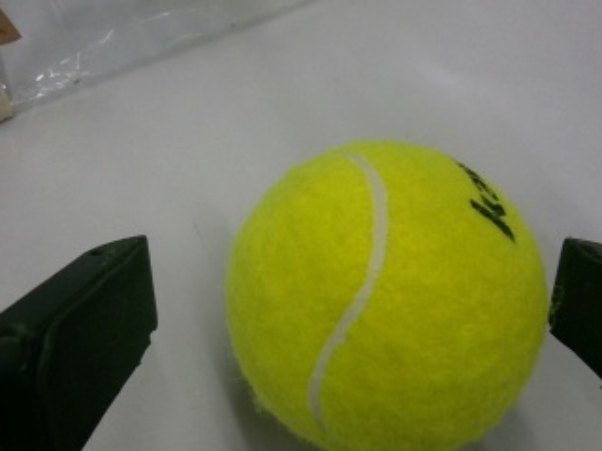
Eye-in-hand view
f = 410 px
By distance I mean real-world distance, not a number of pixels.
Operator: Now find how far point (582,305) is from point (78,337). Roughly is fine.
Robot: ~9 centimeters
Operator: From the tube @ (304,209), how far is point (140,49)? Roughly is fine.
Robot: not in frame
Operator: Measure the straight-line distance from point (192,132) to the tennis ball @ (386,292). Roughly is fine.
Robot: ~11 centimeters
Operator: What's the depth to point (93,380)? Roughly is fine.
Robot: ~7 centimeters
